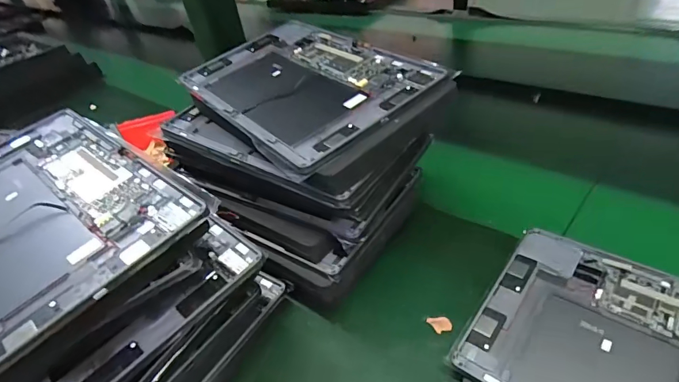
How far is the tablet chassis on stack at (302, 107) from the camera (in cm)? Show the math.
Edge pixels: (179, 81), (457, 72)
Physical span ≈ 28.1 cm
Span in the image = sqrt((457 - 179)^2 + (81 - 72)^2) = 278 px
Focal length ≈ 420 px
Distance from the camera = focal length * physical span / span in the image = 420 * 28.1 / 278 = 42.5 cm
